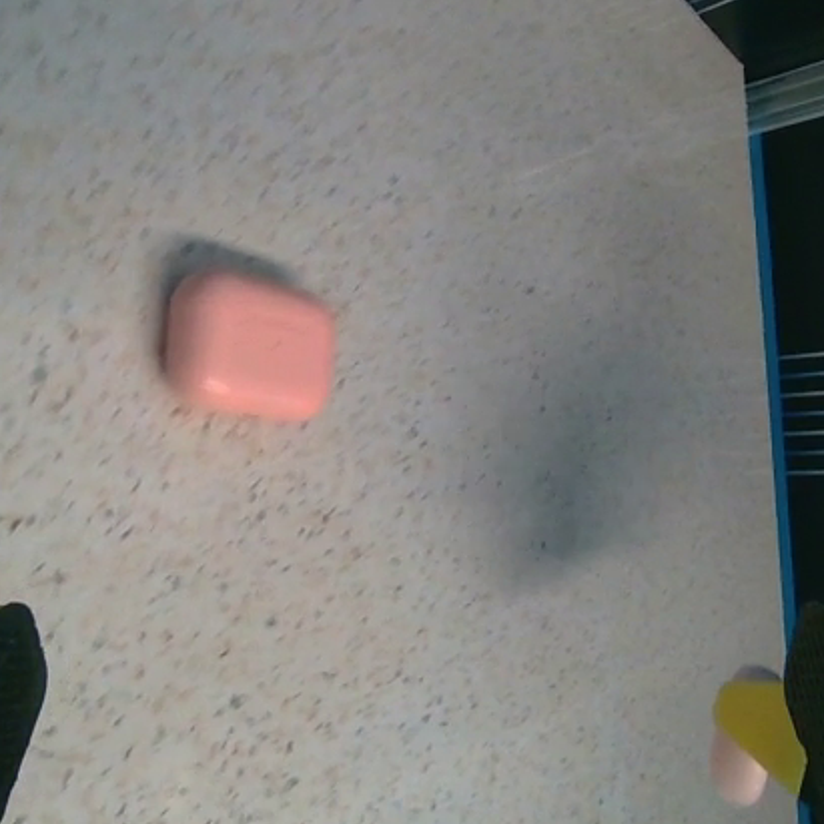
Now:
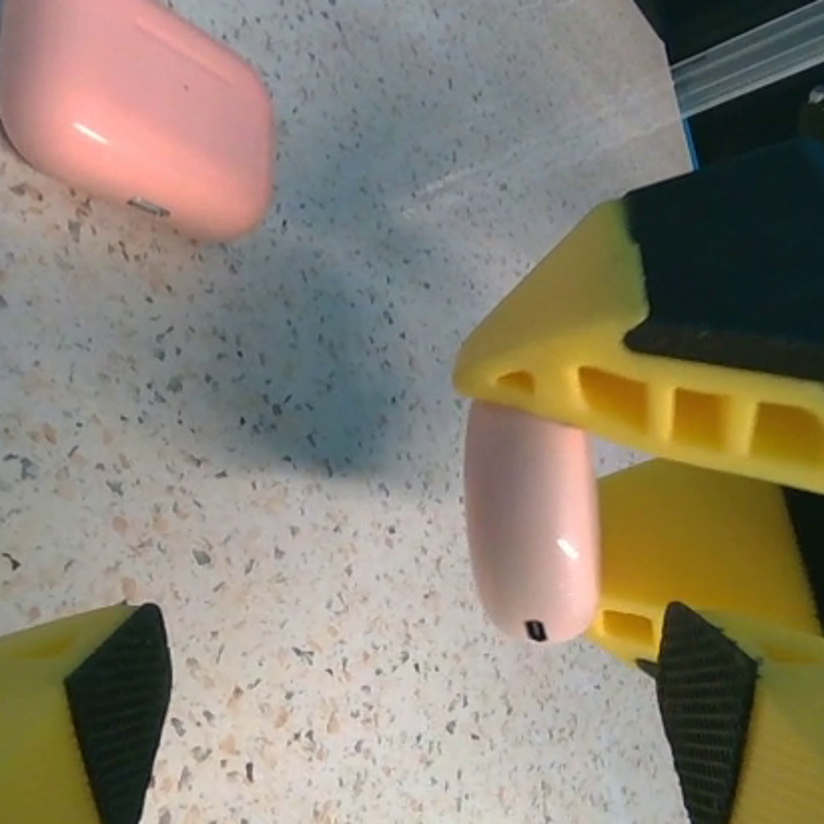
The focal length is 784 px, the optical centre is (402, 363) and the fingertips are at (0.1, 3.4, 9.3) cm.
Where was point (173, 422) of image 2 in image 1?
[258, 540]
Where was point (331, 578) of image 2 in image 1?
[354, 626]
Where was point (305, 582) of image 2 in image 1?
[336, 630]
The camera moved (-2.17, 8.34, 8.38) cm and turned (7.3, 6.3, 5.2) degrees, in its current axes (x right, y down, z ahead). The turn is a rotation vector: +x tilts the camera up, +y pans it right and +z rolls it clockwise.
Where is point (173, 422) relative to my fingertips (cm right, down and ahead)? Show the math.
In image 1: (258, 540)
Lens distortion: small
With the camera's turn undone = (258, 540) rotated by (-7.3, -6.3, -5.2) degrees = (182, 672)
Disparity in y = 672 - 422 = 250 px
Pixels from centre = 672 - 363 = 309 px
Depth = (focal length * move down - pixels from centre * move ahead) / disparity = (784 * 8.34 - 309 * 8.38) / 250 = (6538.56 - 2589.42) / 250 = 3949.14 / 250 = 15.8 cm
Right of the camera = (x - centre x) * depth / focal length = (173 - 402) * 15.8 / 784 = -4.6 cm
Down from the camera = (y - centre y) * depth / focal length = (422 - 363) * 15.8 / 784 = 1.2 cm
From the fingertips = (right, down, depth) - fingertips = (-4.6, 1.2, 15.8) - (0.1, 3.4, 9.3) = (-4.7, -2.2, 6.5) cm
Between the fingers? no
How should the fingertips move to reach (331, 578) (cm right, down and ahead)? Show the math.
In image 1: (354, 626)
Lens distortion: small
With the camera's turn undone = (354, 626) rotated by (-7.3, -6.3, -5.2) degrees = (292, 754)
Disparity in y = 754 - 578 = 176 px
Pixels from centre = 754 - 363 = 391 px
Depth = (focal length * move down - pixels from centre * move ahead) / disparity = (784 * 8.34 - 391 * 8.38) / 176 = (6538.56 - 3276.58) / 176 = 3261.98 / 176 = 18.5 cm
Right of the camera = (x - centre x) * depth / focal length = (331 - 402) * 18.5 / 784 = -1.7 cm
Down from the camera = (y - centre y) * depth / focal length = (578 - 363) * 18.5 / 784 = 5.1 cm
From the fingertips = (right, down, depth) - fingertips = (-1.7, 5.1, 18.5) - (0.1, 3.4, 9.3) = (-1.8, 1.7, 9.2) cm
Between the fingers? no
